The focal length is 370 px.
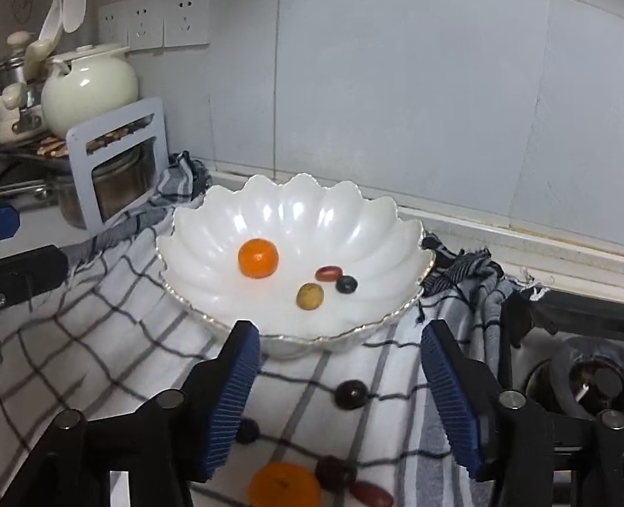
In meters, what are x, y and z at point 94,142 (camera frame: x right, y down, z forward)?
(-0.296, -0.142, 0.418)

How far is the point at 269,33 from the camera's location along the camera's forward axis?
1.362 feet

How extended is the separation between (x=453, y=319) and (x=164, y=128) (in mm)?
484

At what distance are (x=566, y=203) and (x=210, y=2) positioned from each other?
55.7 cm

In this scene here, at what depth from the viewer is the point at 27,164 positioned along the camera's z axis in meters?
0.551

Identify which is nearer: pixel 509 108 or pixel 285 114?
pixel 509 108

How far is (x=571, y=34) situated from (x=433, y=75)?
0.181 m

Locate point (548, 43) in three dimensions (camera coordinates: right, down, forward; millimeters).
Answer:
(265, -235, 303)

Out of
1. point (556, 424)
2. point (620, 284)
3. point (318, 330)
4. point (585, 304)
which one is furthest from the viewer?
point (620, 284)

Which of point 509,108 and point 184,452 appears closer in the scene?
point 184,452

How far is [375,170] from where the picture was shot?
1.557 feet

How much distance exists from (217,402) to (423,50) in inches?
16.53

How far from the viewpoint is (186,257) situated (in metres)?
0.382

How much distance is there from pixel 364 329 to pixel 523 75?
0.336 metres

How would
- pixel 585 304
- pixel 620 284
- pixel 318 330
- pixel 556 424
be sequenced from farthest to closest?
1. pixel 620 284
2. pixel 585 304
3. pixel 318 330
4. pixel 556 424

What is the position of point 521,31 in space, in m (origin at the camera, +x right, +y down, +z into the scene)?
(0.233, -0.248, 0.309)

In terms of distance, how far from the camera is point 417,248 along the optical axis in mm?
383

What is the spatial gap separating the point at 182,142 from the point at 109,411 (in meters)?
0.433

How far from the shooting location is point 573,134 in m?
0.348

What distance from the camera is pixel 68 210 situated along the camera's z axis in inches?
18.84

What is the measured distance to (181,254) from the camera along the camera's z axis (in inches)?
14.85

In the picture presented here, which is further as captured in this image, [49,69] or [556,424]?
[49,69]

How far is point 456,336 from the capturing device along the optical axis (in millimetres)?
341
